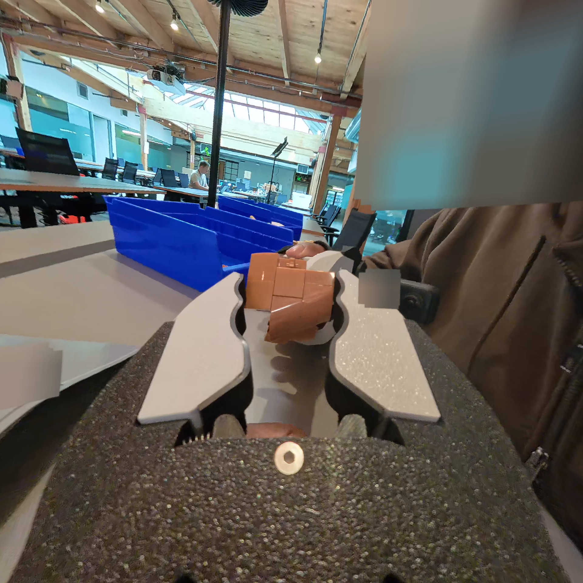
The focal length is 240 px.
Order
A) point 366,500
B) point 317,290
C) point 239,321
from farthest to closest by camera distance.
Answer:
1. point 317,290
2. point 239,321
3. point 366,500

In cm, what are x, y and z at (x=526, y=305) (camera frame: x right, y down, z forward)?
(20.5, 1.3, 21.3)

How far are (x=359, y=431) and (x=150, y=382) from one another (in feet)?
0.189

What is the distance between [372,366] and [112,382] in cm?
7.5

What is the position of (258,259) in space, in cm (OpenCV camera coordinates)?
(-1.8, -1.8, 13.4)

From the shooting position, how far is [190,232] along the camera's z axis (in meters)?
0.348

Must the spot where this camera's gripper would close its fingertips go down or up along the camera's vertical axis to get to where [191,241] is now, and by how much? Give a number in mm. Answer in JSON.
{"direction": "up", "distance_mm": 63}

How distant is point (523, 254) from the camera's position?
0.762ft

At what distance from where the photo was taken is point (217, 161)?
4.833 ft

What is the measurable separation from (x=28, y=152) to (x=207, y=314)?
337.5cm

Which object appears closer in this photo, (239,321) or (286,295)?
(239,321)

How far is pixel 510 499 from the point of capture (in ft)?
0.155

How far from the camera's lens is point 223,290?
0.109 meters

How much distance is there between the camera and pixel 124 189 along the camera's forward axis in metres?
2.218

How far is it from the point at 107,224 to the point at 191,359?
30.29 inches

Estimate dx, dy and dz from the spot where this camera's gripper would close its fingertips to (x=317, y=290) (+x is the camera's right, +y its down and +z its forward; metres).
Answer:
(0.014, 0.009, -0.016)

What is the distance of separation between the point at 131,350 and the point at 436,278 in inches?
14.44

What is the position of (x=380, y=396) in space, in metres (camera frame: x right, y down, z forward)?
(0.024, 0.028, 0.065)

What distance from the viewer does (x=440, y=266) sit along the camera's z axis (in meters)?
0.325

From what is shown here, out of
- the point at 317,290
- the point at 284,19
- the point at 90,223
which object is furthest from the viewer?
the point at 284,19

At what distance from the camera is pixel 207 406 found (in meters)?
0.064

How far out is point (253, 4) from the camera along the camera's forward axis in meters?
1.268

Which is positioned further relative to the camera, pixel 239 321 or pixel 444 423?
pixel 239 321

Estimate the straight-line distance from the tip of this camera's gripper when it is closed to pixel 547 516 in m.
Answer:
0.243

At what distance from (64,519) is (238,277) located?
3.51 inches

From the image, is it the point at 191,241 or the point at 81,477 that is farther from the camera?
the point at 191,241

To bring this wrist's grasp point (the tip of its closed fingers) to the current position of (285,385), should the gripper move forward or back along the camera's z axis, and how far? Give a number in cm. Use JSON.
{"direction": "forward", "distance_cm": 9.0}
